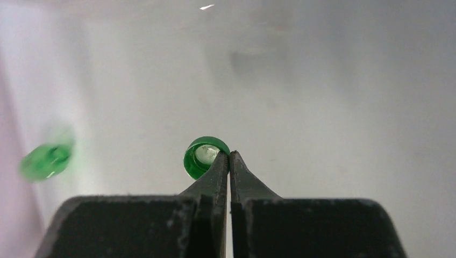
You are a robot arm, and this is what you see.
The small green cap seen at x=44, y=162 has a width of 60 mm.
The picture puts the small green cap seen at x=44, y=162 at a depth of 400 mm.
